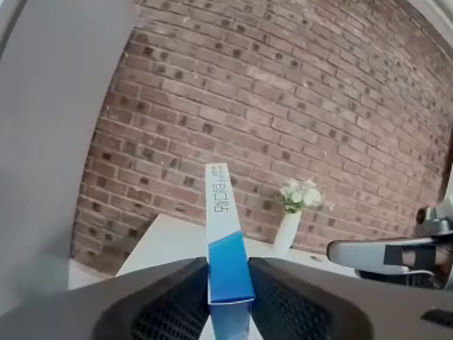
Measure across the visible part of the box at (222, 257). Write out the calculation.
True size ≈ 2.3 cm
Edges: (206, 258), (246, 257)
Size in the image = sqrt((246 - 206)^2 + (258 - 257)^2) = 40 px
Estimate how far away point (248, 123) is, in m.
0.853
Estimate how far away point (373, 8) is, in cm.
91.2
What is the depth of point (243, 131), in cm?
85.2
